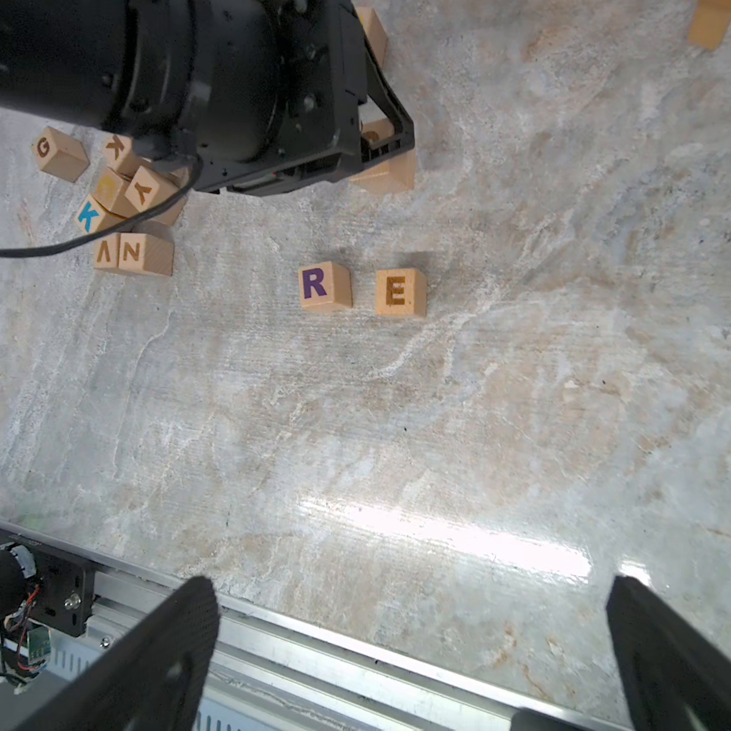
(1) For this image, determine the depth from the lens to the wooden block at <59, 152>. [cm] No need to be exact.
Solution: 39 centimeters
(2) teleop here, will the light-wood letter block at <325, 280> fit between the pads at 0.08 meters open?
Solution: yep
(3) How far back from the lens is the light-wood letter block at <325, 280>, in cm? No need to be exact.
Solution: 30 centimeters
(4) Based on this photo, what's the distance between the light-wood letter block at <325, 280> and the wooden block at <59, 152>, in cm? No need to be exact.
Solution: 32 centimeters
